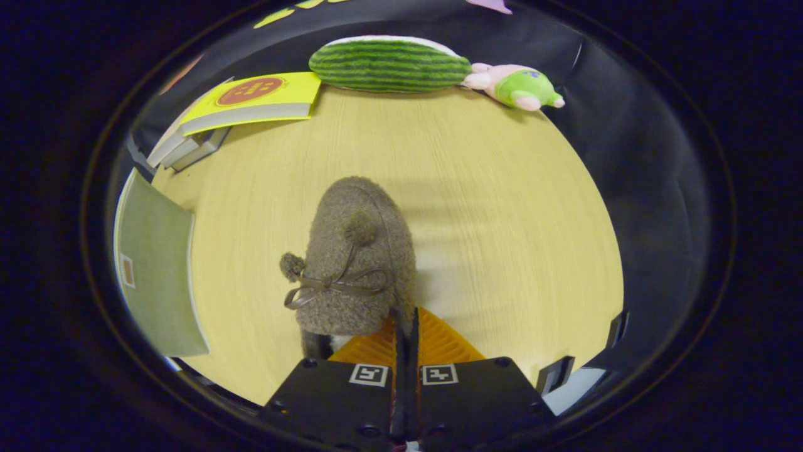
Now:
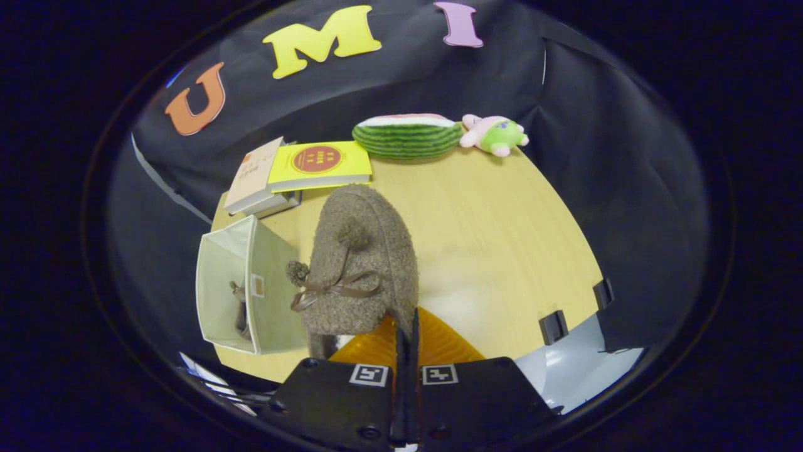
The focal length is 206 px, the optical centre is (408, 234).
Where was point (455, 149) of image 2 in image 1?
[454, 88]
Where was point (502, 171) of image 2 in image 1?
[523, 131]
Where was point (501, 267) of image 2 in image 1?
[506, 293]
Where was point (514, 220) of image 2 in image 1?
[539, 207]
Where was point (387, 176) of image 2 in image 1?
[341, 109]
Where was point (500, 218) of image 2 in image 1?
[518, 198]
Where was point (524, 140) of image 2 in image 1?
[559, 101]
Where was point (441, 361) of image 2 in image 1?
on the gripper
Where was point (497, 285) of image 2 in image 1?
[490, 330]
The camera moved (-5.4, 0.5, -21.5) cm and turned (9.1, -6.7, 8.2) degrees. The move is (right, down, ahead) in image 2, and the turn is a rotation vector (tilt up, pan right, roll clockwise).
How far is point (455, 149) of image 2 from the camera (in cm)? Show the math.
In image 1: (454, 88)
Lens distortion: too large to triangulate
Depth ≈ 55.2 cm
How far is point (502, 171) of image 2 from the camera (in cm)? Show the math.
In image 1: (523, 131)
Lens distortion: too large to triangulate
Depth ≈ 49.5 cm
